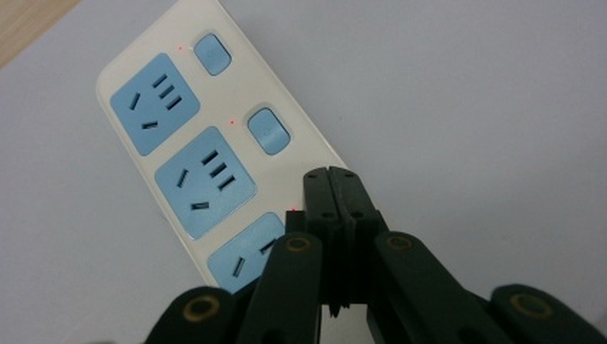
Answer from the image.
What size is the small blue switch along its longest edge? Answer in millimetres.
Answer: 18 mm
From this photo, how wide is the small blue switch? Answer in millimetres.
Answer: 12 mm
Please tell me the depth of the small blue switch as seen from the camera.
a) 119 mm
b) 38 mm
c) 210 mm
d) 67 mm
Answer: a)
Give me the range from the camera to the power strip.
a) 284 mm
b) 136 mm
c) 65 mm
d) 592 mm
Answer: b)
